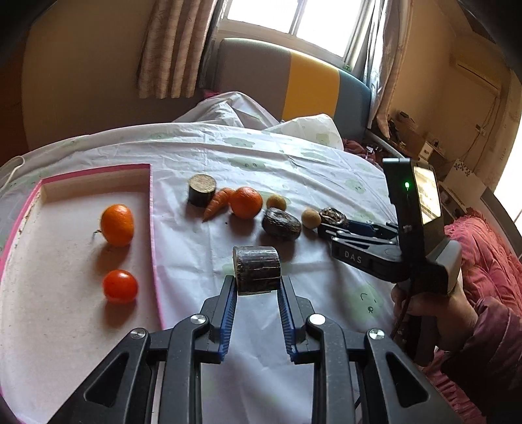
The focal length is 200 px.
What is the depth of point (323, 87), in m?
0.948
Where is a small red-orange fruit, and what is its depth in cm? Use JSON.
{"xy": [120, 286], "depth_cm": 11.8}
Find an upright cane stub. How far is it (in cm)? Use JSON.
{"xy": [202, 190], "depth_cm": 22.3}
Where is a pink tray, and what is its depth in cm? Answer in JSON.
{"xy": [98, 172], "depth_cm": 19.7}
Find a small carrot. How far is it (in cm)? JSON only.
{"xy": [218, 203], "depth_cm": 23.1}
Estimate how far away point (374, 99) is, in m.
1.046
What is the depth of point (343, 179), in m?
0.396
